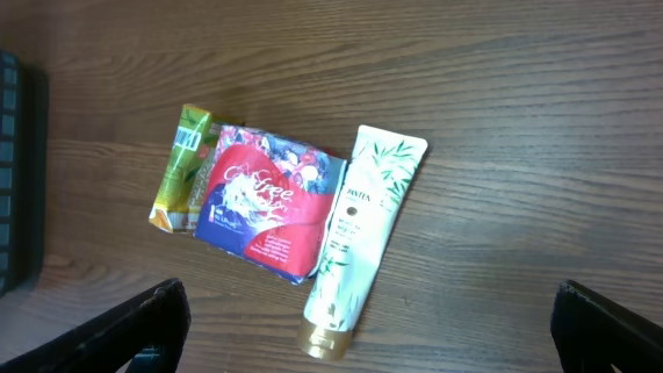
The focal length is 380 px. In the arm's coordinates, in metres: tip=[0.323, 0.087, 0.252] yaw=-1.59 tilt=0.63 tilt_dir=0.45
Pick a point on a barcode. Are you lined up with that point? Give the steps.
Barcode: pixel (187, 136)
Where the gripper would land if it went straight down: (459, 235)
Error right in the image ≈ -0.264 m
Error up in the image ≈ 0.095 m
Image right, in the arm's axes = (cos(yaw), sin(yaw)) = (cos(-1.59), sin(-1.59)) = (-0.019, -1.000)
Image up, in the arm's axes = (-sin(yaw), cos(yaw)) = (1.000, -0.019)
Move = error right · image right + error up · image up = -0.264 · (-0.019, -1.000) + 0.095 · (1.000, -0.019) = (0.100, 0.262) m
New position = tip + move = (0.323, 0.087) + (0.100, 0.262) = (0.423, 0.349) m
Distance to move = √(0.100² + 0.262²) = 0.280 m
Lined up (within 0.02 m)? 0.280 ≥ 0.02, so no
